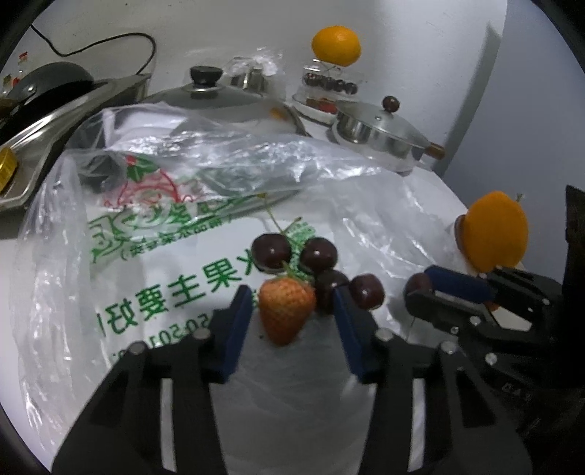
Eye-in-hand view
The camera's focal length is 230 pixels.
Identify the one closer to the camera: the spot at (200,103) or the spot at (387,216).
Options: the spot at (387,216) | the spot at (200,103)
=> the spot at (387,216)
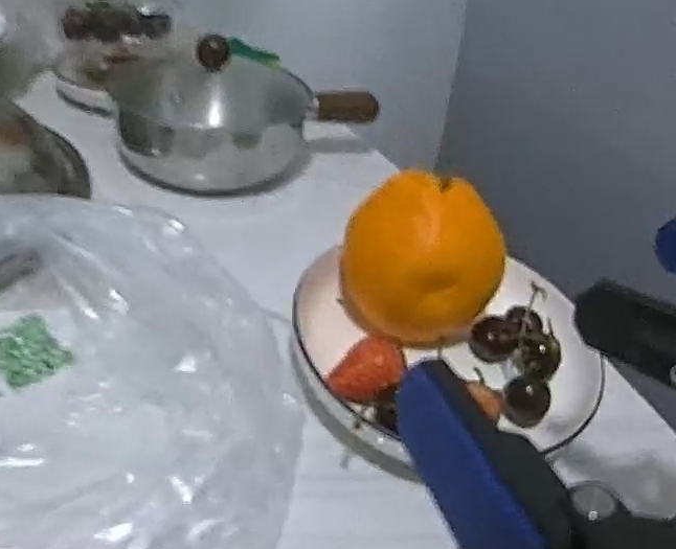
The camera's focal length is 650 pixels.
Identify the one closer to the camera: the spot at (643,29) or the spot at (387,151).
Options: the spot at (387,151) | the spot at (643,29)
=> the spot at (643,29)
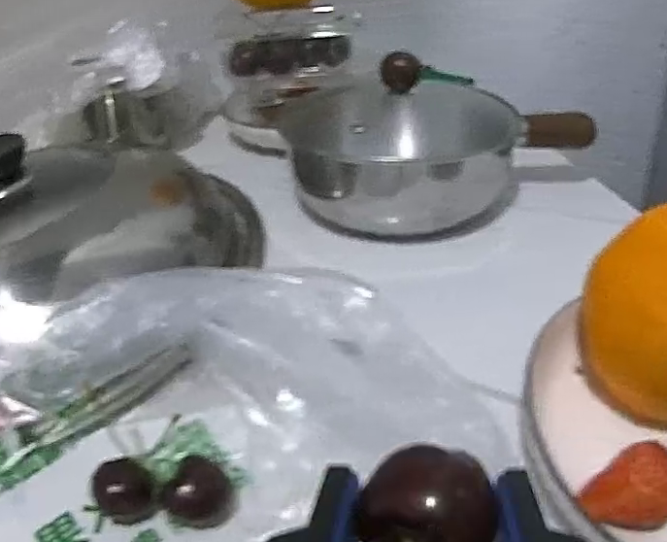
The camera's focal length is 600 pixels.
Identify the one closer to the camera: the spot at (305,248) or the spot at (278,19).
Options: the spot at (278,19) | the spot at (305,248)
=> the spot at (305,248)
